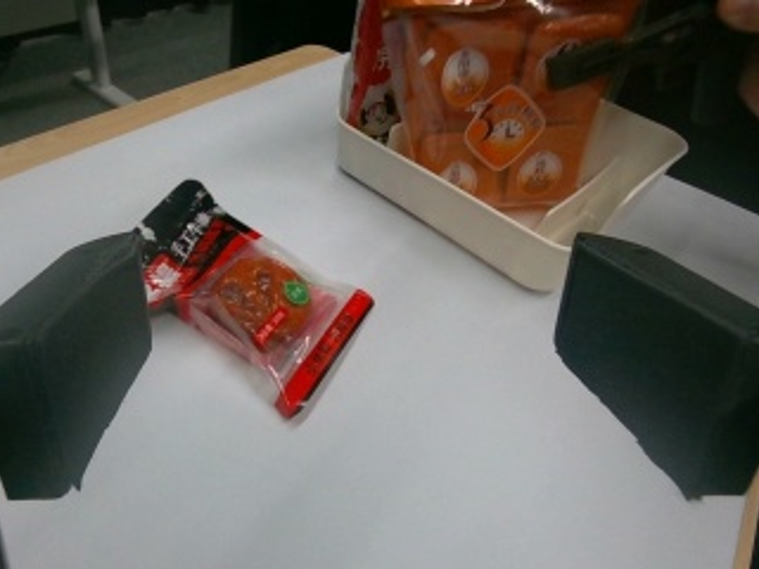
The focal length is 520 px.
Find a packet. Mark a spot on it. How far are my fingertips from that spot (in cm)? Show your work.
Where the fingertips would meet: at (342, 262), depth ≈ 10.8 cm
Packet: at (283, 314), depth ≈ 30.0 cm
Ahead = object depth - fingertip depth = 30.0 - 10.8 = 19.2 cm
Right of the fingertips ≈ -2.6 cm
Down from the fingertips ≈ 2.1 cm
Distance = √(ahead² + right² + down²) = √(19.2² + (-2.6)² + 2.1²) = 19.5 cm
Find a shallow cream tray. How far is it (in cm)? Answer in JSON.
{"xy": [525, 245], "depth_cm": 34.5}
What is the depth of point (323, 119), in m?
0.520
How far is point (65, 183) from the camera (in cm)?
39.7
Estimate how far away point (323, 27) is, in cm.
145.3
